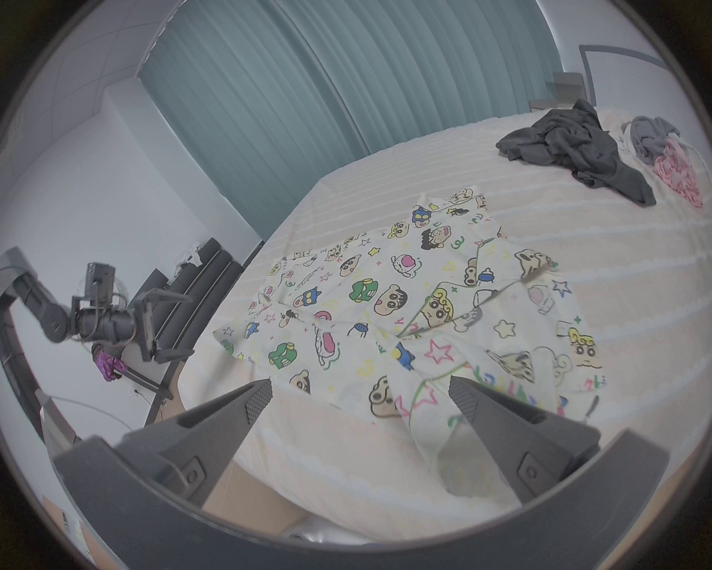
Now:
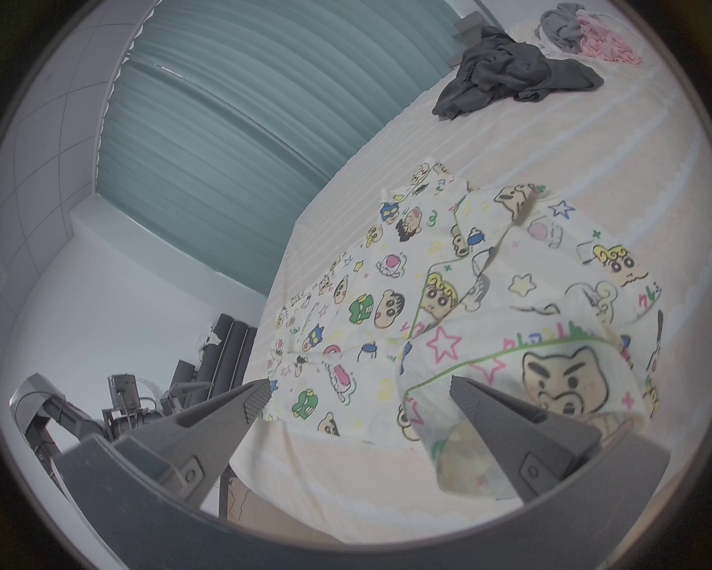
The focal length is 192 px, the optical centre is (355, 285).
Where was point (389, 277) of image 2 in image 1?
[400, 273]
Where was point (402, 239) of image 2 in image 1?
[423, 247]
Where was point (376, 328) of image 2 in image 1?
[374, 313]
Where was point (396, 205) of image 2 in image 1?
[429, 213]
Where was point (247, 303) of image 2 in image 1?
[240, 238]
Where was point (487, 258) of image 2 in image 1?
[488, 297]
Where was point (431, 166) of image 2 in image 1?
[474, 195]
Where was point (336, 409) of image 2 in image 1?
[313, 369]
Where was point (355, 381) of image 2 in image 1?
[340, 351]
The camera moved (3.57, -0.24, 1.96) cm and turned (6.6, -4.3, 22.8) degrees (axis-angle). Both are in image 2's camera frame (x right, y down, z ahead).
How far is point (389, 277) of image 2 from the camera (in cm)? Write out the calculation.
Same point in image 1: (400, 273)
Lens distortion: small
Without the rotation = (400, 273) rotated by (-6.6, 4.3, -22.8) degrees = (411, 275)
Parallax in x = 411 - 389 = 22 px
Pixels from centre = 411 - 355 = 56 px
Depth = (focal length * move right - pixels from centre * move ahead) / parallax = (192 * 3.57 - 56 * 1.96) / 22 = (685.44 - 109.76) / 22 = 575.68 / 22 = 26.2 cm
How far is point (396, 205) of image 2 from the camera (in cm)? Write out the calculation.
Same point in image 1: (429, 213)
Lens distortion: small
Without the rotation = (429, 213) rotated by (-6.6, 4.3, -22.8) degrees = (413, 210)
Parallax in x = 413 - 396 = 17 px
Pixels from centre = 413 - 355 = 58 px
Depth = (focal length * move right - pixels from centre * move ahead) / parallax = (192 * 3.57 - 58 * 1.96) / 17 = (685.44 - 113.68) / 17 = 571.76 / 17 = 33.6 cm
